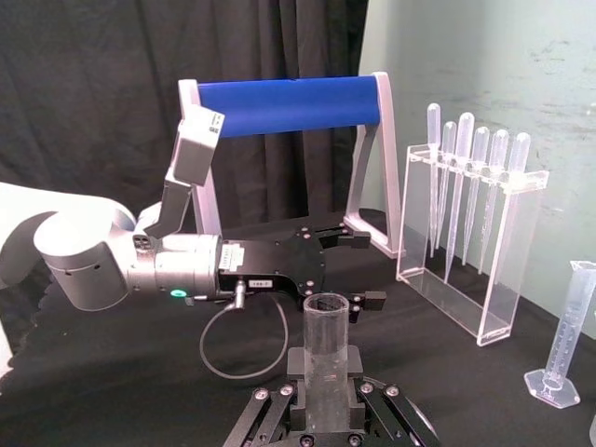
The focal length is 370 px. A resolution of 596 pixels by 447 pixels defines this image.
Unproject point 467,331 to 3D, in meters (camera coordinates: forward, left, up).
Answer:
(0.425, -0.193, -0.120)

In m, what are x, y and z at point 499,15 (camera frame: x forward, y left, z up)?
(0.764, -0.416, 0.451)

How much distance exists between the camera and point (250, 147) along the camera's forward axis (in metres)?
1.079

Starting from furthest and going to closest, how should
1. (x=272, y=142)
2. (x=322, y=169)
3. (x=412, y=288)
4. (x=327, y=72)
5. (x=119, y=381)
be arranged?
(x=272, y=142) > (x=322, y=169) > (x=327, y=72) > (x=412, y=288) > (x=119, y=381)

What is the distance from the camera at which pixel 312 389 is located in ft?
0.474

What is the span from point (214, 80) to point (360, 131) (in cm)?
62.9

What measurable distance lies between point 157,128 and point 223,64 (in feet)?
0.889

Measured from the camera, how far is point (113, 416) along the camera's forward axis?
338 millimetres

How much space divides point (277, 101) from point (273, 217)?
649mm

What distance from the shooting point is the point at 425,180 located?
48.2 centimetres

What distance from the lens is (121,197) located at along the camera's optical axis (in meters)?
1.125

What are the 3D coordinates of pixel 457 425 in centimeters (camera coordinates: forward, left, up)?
(31.6, -13.6, -17.0)

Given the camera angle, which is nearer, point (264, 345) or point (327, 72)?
point (264, 345)

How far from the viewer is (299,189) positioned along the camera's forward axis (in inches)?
43.13

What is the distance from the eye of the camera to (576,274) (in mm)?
298

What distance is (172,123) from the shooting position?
43.12 inches

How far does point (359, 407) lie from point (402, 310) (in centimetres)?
34.7

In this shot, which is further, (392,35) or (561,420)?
(392,35)

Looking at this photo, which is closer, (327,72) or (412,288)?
(412,288)

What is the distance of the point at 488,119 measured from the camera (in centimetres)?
83.4

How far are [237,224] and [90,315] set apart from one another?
2.423 feet

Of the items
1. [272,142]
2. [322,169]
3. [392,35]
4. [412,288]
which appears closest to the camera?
[412,288]

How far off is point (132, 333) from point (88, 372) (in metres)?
0.066
